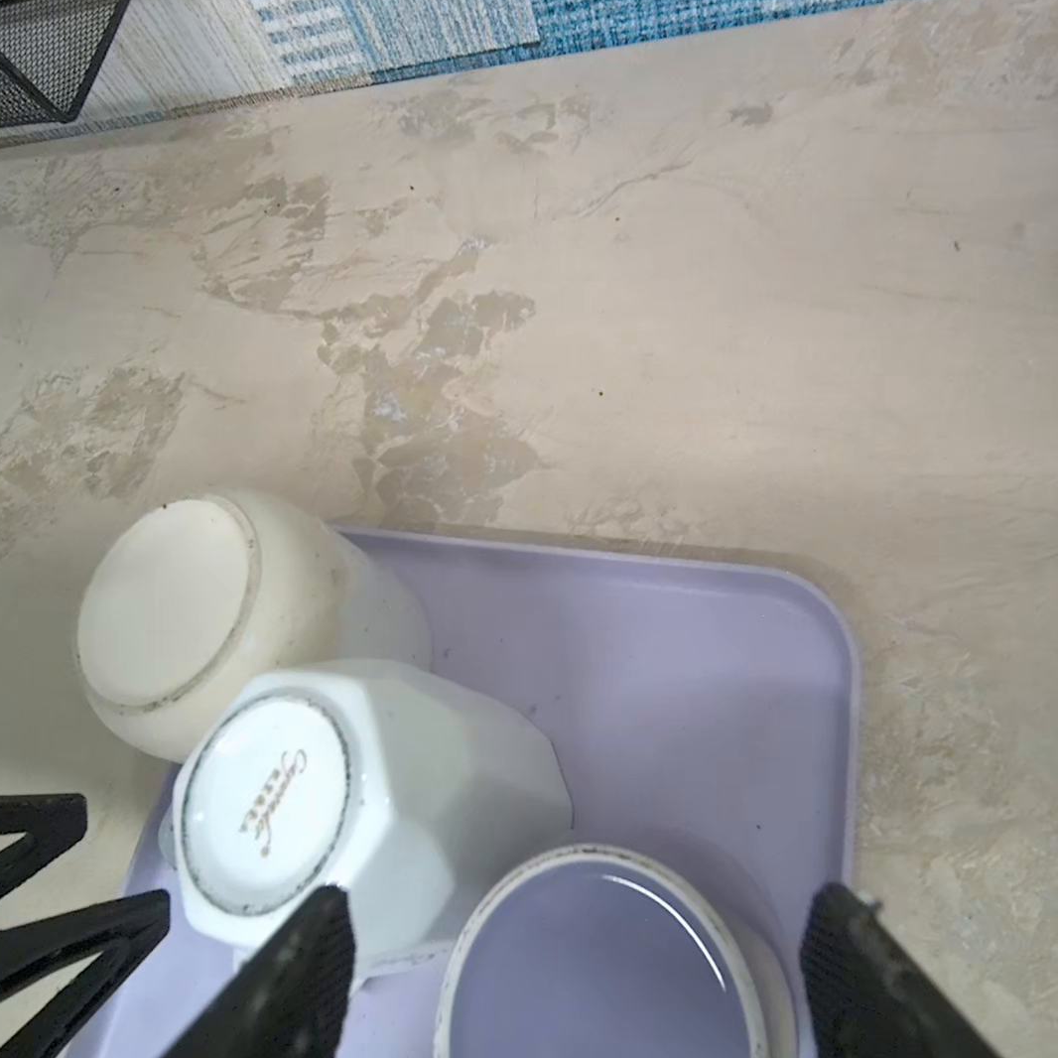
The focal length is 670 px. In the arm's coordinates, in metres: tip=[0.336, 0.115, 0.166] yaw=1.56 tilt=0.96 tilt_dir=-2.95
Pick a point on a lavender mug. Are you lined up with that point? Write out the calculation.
Lavender mug: pixel (595, 1003)
Spot straight below the gripper: (648, 923)
Gap right in the picture ~ -0.012 m
Gap up in the picture ~ -0.015 m
Picture right, in the arm's axes = (cos(yaw), sin(yaw)) = (cos(1.56), sin(1.56)) = (0.011, 1.000)
Picture up, in the arm's axes = (-sin(yaw), cos(yaw)) = (-1.000, 0.011)
Move = gap right * picture right + gap up * picture up = -0.012 * (0.011, 1.000) + (-0.015) * (-1.000, 0.011) = (0.015, -0.012) m
New position = tip + move = (0.336, 0.115) + (0.015, -0.012) = (0.351, 0.103) m
Distance to move = sqrt(0.015**2 + (-0.012)**2) = 0.019 m
Lined up (within 0.02 m)? 0.019 < 0.02, so yes
